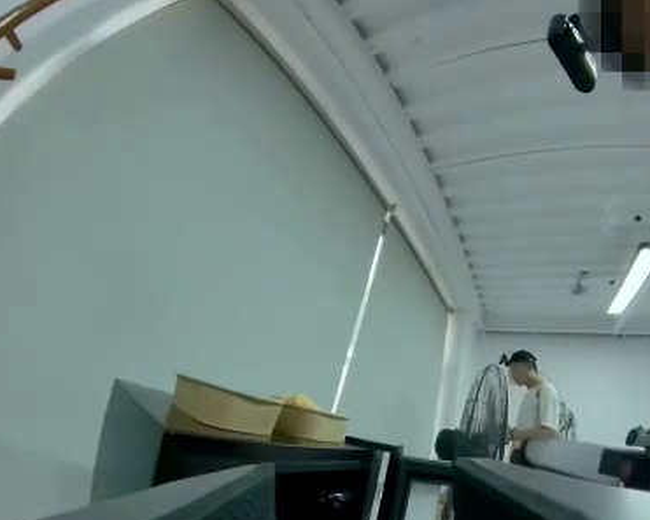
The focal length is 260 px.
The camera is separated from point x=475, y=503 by 5 centimetres.
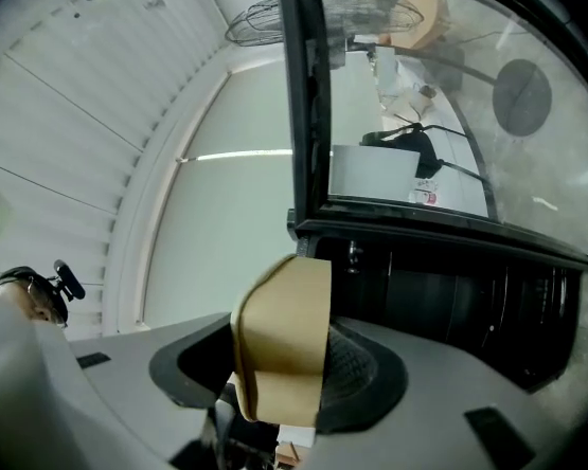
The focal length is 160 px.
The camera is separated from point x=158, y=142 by 119 centimetres.
